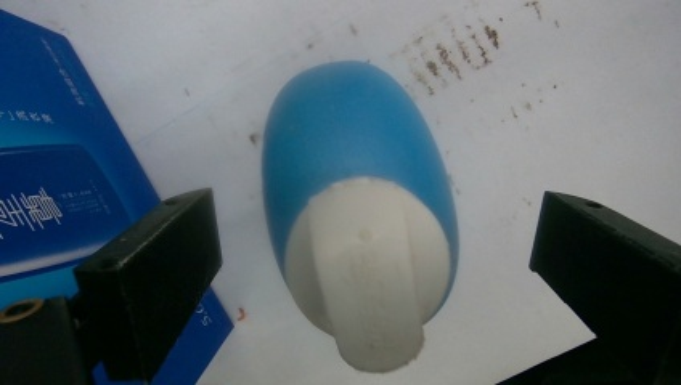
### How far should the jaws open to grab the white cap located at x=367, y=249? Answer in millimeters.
Around 31 mm.

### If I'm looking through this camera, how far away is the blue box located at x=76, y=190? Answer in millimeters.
Around 187 mm.

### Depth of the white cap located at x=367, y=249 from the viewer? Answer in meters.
Around 0.061 m.

